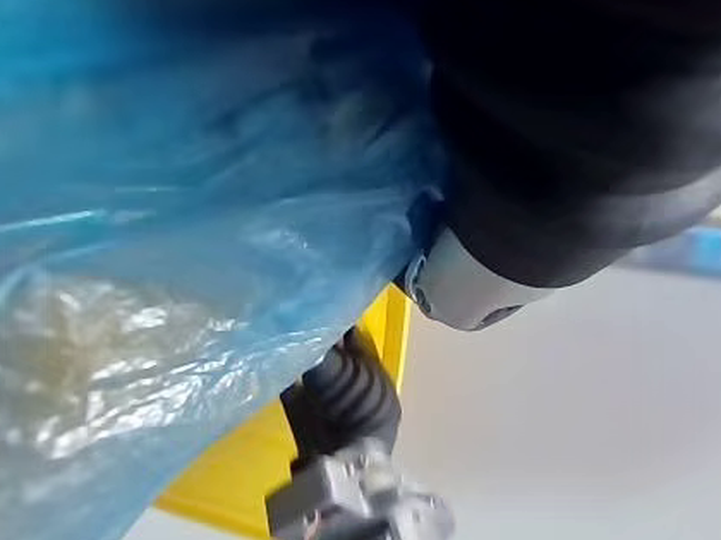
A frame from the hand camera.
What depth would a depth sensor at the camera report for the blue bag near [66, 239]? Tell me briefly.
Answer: Depth: 3.3 inches.
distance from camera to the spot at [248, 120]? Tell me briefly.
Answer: It's about 3.3 inches away.
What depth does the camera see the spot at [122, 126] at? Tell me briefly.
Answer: About 3.2 inches from the camera.
